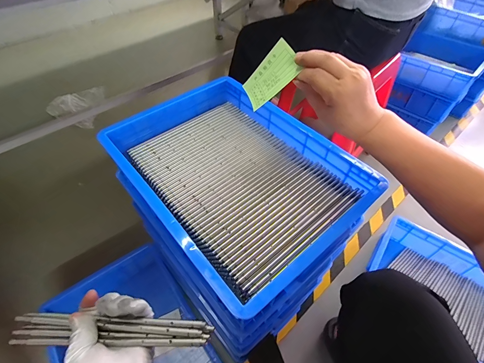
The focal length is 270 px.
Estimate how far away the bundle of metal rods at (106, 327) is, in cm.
31.0
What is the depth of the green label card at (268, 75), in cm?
41.2
